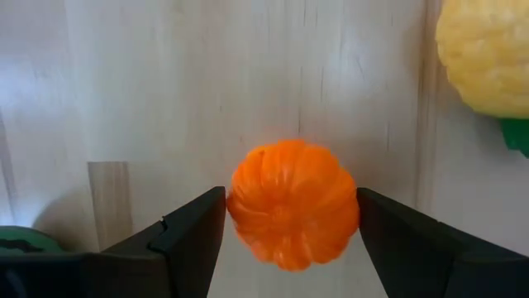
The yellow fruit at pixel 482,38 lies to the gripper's right.
